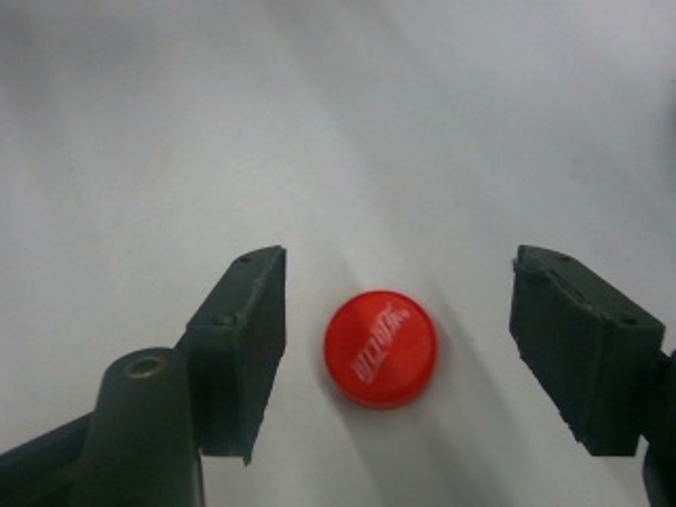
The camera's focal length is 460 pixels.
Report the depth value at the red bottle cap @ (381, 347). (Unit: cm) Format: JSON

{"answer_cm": 11.3}

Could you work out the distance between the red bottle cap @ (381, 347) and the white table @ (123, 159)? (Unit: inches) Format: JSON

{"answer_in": 4.4}

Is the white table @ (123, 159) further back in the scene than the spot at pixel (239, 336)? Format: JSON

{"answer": true}

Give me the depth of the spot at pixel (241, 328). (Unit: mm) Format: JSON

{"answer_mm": 67}

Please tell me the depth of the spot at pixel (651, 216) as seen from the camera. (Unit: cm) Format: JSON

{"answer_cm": 12.7}

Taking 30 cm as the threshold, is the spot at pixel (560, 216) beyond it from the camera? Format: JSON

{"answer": false}

